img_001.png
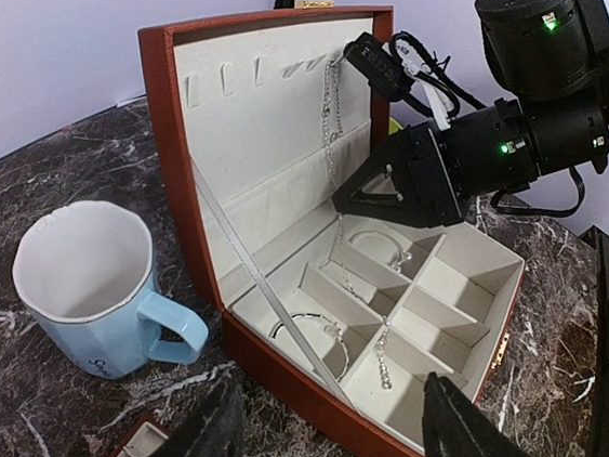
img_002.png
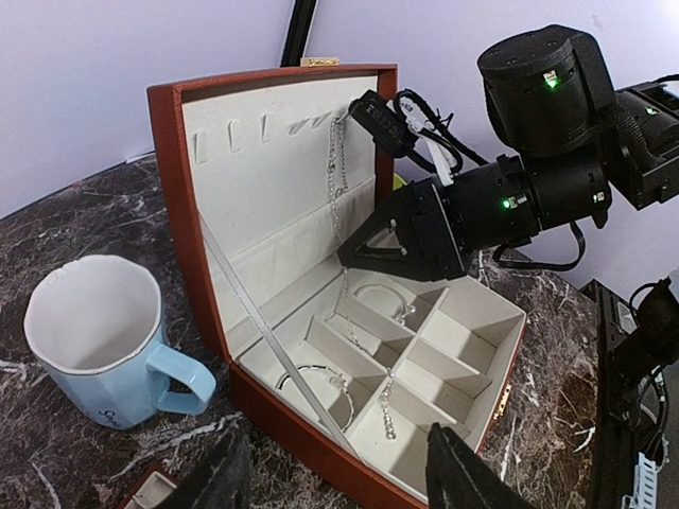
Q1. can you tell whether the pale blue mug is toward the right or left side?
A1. left

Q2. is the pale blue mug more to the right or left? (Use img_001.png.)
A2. left

